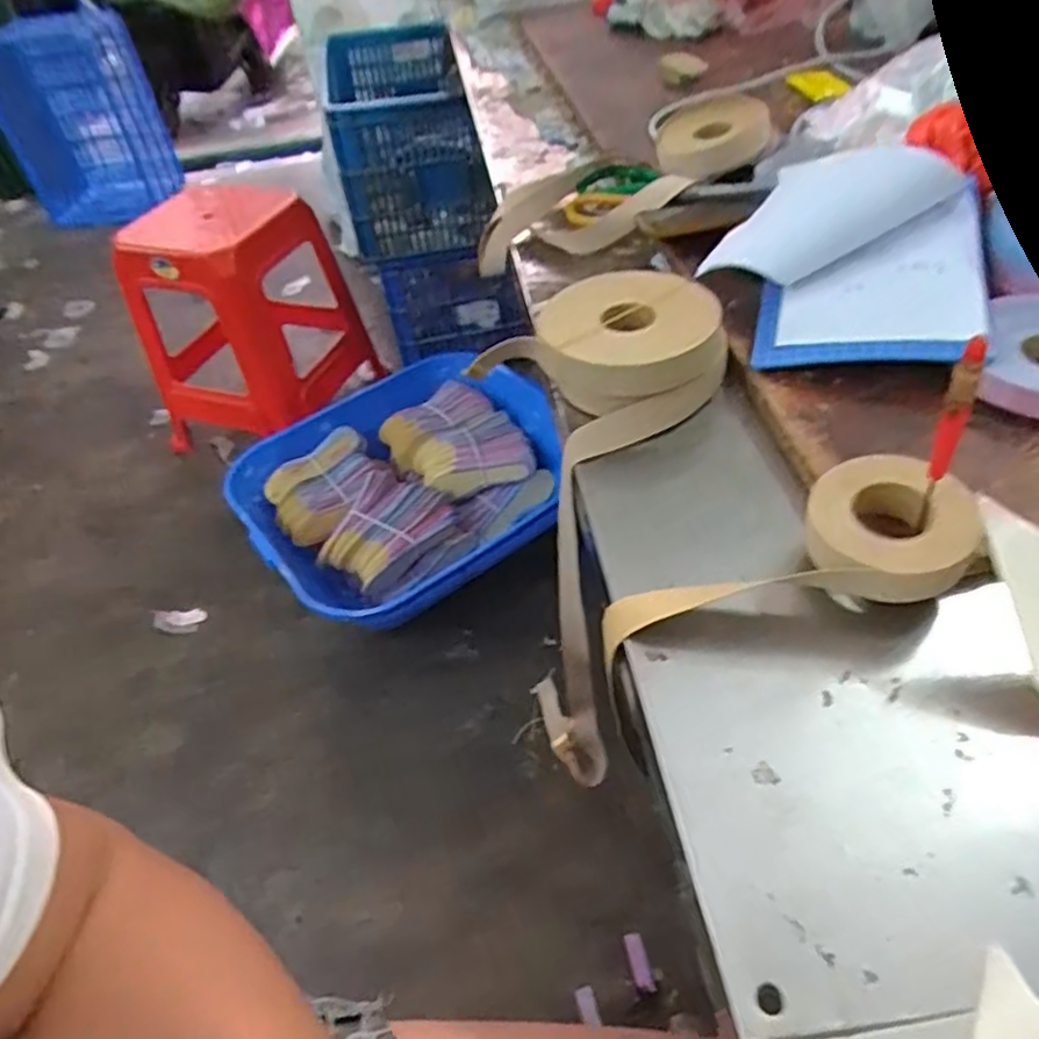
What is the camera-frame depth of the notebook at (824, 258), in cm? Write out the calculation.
Edges: (695, 274), (986, 276)
Real size across the line of sight ≈ 21.2 cm
Size in the image = √((986 − 695)² + (276 − 274)²) = 291 px
Focal length ≈ 740 px
Distance from the camera = focal length × real size / size in the image = 740 × 21.2 / 291 = 53.9 cm
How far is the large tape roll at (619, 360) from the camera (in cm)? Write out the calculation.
Edges: (534, 339), (727, 339)
Real size across the line of sight ≈ 13.9 cm
Size in the image = 727 − 534 = 193 px
Distance from the camera = focal length × real size / size in the image = 740 × 13.9 / 193 = 53.3 cm
